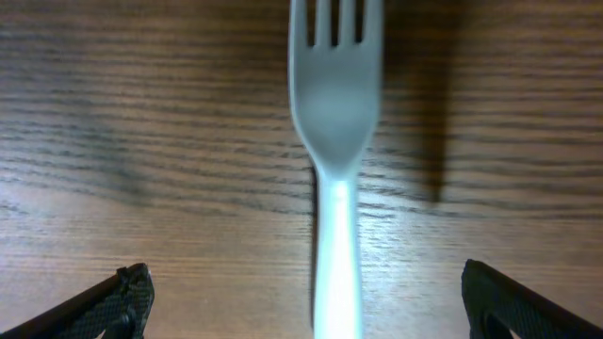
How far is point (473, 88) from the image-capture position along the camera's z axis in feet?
0.288

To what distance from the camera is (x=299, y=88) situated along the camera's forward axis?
0.083 meters

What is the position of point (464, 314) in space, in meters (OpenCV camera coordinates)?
(0.074, 0.065, 0.135)

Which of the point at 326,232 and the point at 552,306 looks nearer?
the point at 552,306

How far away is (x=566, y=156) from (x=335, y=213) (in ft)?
0.252

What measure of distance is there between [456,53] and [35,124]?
12.8 centimetres

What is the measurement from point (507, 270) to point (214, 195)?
118mm

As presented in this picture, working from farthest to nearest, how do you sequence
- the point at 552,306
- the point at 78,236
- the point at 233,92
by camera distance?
1. the point at 78,236
2. the point at 233,92
3. the point at 552,306

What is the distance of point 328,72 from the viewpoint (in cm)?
8.1

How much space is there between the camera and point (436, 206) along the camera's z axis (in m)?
0.107

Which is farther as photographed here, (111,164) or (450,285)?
(450,285)

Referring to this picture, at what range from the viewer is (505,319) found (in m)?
0.075

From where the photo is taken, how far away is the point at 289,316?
0.448ft

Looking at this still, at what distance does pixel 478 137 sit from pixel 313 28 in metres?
0.061

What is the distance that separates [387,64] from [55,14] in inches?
3.56

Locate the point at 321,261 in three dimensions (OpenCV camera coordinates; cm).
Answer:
(0.8, 3.4, 11.1)

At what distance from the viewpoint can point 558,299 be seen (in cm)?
12.8

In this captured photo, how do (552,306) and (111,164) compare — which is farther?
(111,164)

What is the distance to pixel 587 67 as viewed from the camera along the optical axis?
3.33 inches

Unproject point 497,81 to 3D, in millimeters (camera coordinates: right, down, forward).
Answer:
(57, -25, 87)

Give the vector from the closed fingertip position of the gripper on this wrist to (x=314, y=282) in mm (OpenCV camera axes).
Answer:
(7, 12, 31)

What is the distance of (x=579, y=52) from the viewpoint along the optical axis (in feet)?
0.272

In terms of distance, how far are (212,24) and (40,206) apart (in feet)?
0.305

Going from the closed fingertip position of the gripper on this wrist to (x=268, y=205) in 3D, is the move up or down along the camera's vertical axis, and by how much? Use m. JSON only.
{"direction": "up", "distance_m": 0.022}

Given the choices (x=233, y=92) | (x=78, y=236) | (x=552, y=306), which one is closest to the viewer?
(x=552, y=306)

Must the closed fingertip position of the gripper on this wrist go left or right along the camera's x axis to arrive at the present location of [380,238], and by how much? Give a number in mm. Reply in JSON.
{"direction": "right", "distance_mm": 31}

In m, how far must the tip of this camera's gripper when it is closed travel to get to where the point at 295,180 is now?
0.032
